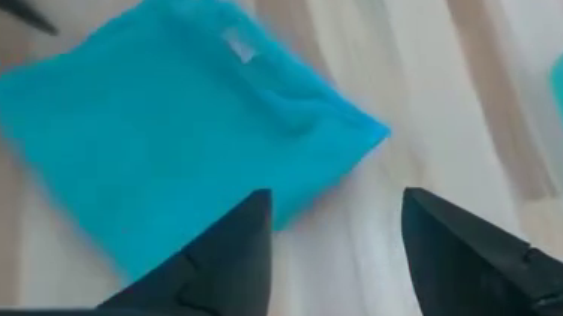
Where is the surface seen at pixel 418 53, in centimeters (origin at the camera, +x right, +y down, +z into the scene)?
(8.9, -6.8, 30.8)

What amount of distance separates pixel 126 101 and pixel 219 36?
0.07 meters

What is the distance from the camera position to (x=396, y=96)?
0.29 meters

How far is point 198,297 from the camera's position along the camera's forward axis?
6.2 cm

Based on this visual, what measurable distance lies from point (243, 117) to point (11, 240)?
130mm

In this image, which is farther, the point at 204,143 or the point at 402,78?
the point at 402,78

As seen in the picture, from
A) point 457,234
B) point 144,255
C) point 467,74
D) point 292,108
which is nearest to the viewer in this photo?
point 457,234

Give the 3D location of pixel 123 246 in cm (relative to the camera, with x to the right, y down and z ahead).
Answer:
(-7.7, 4.3, 24.1)

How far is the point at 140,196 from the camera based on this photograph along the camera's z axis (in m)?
0.25

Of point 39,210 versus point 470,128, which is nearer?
point 39,210

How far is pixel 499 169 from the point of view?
0.28 m

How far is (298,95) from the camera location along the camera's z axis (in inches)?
10.91

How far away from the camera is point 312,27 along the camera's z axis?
0.998 ft

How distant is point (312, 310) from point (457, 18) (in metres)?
0.21

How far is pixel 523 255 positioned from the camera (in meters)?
0.07

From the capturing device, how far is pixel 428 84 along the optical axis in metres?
0.30

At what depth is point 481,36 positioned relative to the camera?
0.32 meters

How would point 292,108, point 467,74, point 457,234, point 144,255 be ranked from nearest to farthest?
point 457,234 < point 144,255 < point 292,108 < point 467,74

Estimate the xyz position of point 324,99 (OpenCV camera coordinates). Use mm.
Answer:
(25, -34, 277)

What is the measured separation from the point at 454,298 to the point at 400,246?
0.614 feet

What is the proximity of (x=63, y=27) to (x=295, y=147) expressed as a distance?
0.15 metres

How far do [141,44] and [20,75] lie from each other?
68 mm

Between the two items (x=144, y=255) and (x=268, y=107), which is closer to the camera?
(x=144, y=255)
